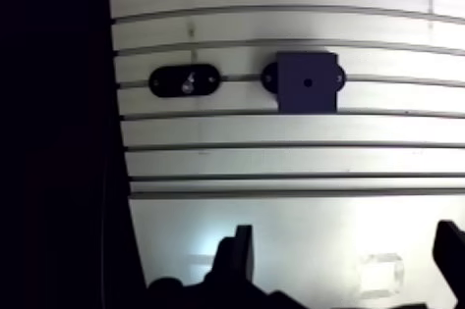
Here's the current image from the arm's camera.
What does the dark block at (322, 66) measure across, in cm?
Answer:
7.4 cm
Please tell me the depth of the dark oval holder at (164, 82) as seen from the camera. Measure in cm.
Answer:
50.0 cm
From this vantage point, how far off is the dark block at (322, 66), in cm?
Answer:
44.5 cm
